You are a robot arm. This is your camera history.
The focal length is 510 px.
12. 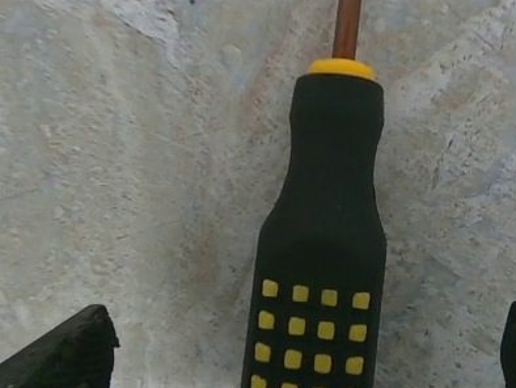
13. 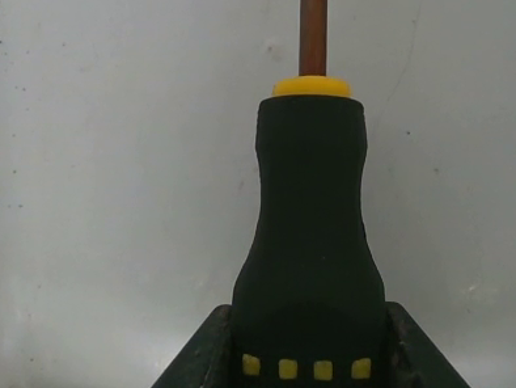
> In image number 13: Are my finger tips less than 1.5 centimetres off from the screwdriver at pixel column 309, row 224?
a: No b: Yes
a: No
